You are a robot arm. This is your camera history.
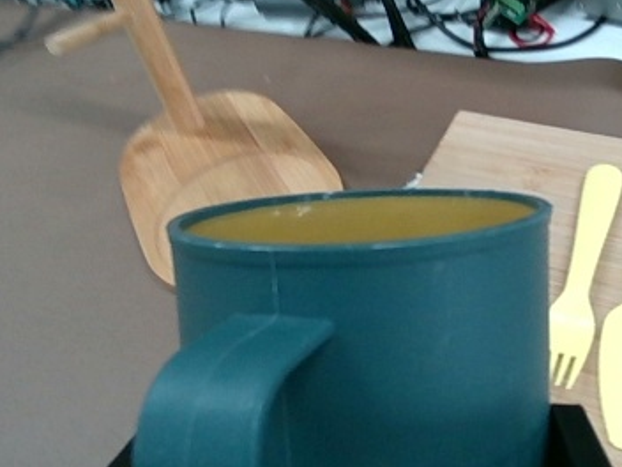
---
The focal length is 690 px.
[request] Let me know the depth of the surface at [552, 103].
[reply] 0.476 metres
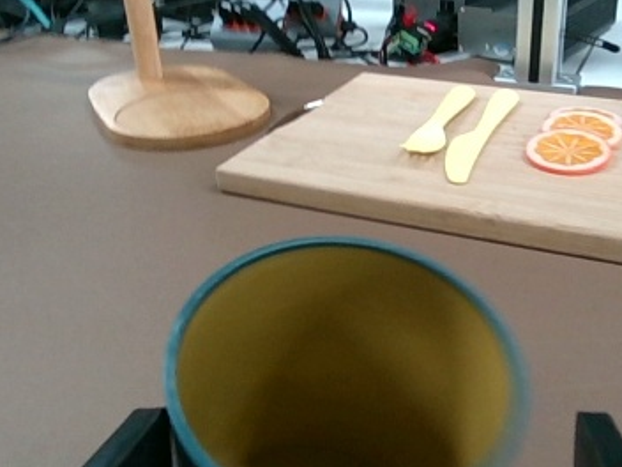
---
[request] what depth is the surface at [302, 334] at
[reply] 0.202 metres
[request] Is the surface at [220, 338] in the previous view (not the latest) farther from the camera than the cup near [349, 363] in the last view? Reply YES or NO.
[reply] NO
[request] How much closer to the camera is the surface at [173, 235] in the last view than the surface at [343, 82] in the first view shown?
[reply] 0.130 metres
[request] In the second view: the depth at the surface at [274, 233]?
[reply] 0.424 metres
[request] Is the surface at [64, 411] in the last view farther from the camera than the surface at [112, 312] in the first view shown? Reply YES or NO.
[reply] NO
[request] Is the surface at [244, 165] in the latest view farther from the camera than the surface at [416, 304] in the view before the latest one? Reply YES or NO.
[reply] YES
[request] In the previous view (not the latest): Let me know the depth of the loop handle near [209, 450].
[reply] 0.095 metres
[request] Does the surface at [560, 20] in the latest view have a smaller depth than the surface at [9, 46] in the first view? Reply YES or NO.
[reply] YES
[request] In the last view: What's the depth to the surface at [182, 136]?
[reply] 0.551 metres
